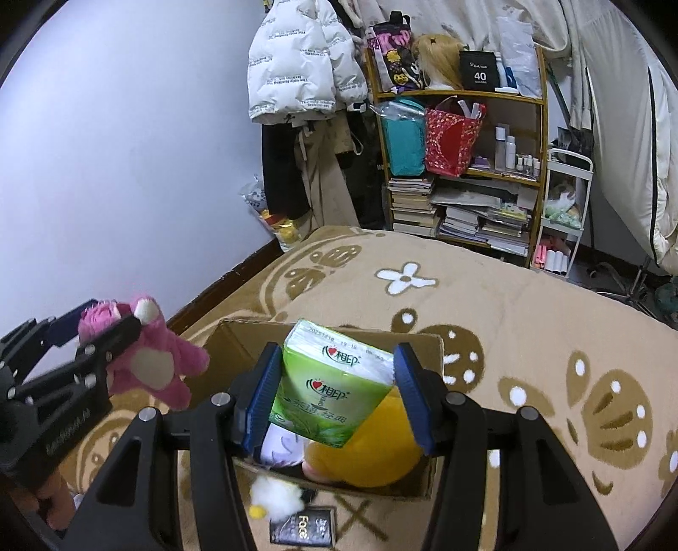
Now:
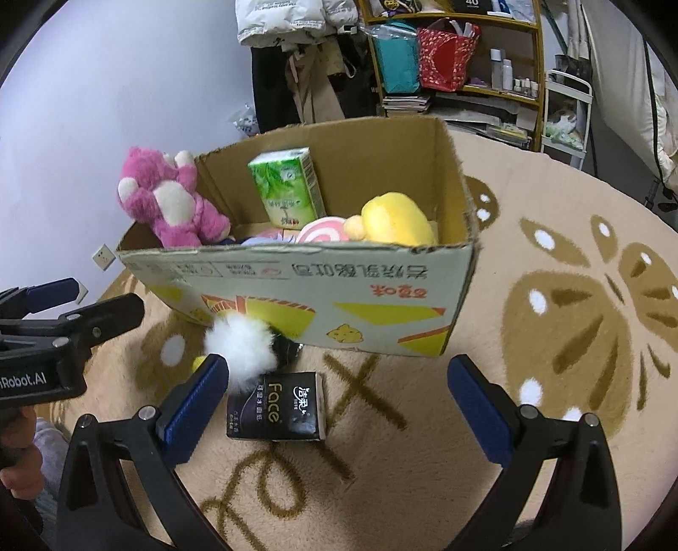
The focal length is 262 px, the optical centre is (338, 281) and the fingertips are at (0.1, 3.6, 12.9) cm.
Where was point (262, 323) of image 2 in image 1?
[294, 484]
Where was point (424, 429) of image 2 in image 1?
[400, 541]
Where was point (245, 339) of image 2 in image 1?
[283, 495]
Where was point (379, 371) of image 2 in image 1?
[373, 507]
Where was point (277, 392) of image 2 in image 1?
[304, 521]
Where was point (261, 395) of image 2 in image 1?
[294, 522]
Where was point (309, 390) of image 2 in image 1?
[326, 521]
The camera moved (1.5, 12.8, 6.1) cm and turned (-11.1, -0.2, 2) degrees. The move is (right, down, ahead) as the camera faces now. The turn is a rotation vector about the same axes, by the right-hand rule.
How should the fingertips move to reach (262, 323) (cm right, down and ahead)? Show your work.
In image 1: (294, 484)
Lens distortion: too large to triangulate
Estimated depth ≈ 16.3 cm
Right of the camera ≈ -4.9 cm
Down from the camera ≈ 2.7 cm
From the fingertips = (right, down, depth) - fingertips = (-4.9, 2.7, 16.3) - (0.1, 3.6, 12.9) = (-5.0, -0.9, 3.4) cm
Would the fingertips close on that exact spot? no
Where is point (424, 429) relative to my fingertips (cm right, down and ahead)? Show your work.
In image 1: (400, 541)
Lens distortion: too large to triangulate
Estimated depth ≈ 14.1 cm
Right of the camera ≈ 5.5 cm
Down from the camera ≈ 9.4 cm
From the fingertips = (right, down, depth) - fingertips = (5.5, 9.4, 14.1) - (0.1, 3.6, 12.9) = (5.4, 5.8, 1.2) cm
Would the fingertips close on that exact spot? no
